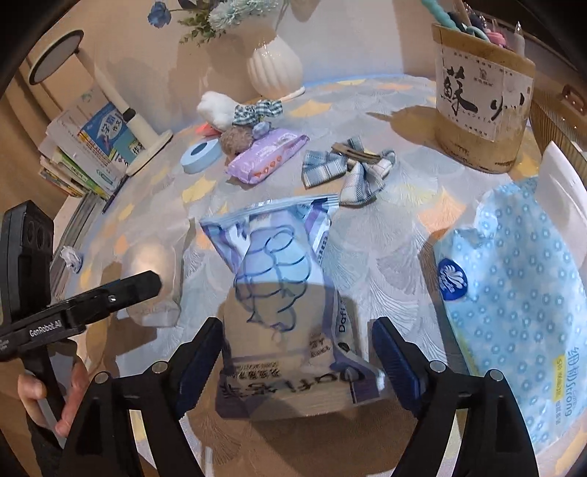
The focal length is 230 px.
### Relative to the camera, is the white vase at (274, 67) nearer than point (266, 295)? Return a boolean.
False

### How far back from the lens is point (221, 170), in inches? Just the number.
9.7

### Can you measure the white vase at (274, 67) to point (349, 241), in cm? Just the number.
30.5

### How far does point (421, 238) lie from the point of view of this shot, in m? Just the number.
0.132

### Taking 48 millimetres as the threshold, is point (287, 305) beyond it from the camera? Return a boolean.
True

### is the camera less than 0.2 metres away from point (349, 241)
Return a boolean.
True

